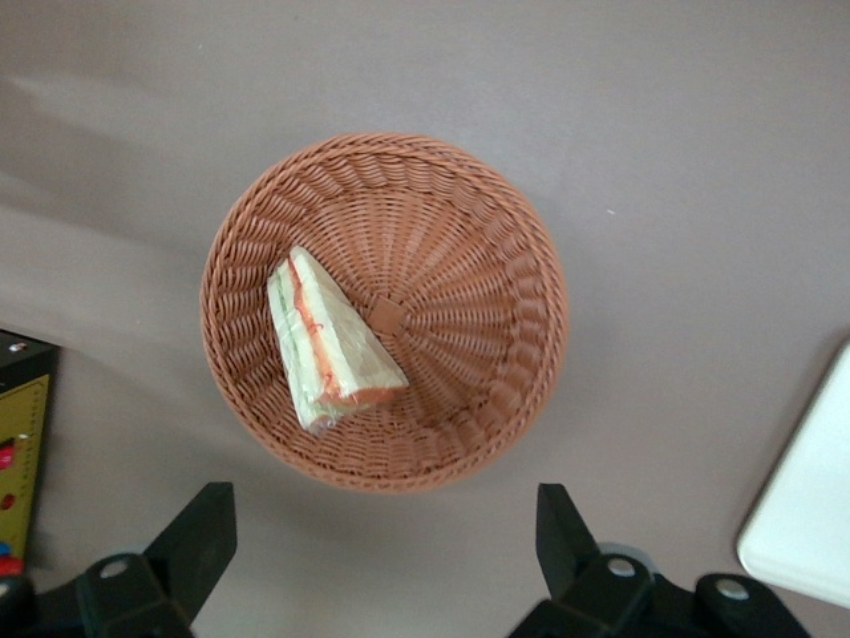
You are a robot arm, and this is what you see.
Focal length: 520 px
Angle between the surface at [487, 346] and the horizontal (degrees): 6
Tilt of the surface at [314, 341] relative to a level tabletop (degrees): 45
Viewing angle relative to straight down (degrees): 12
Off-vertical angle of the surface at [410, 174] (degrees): 30
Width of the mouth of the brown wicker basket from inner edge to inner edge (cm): 27
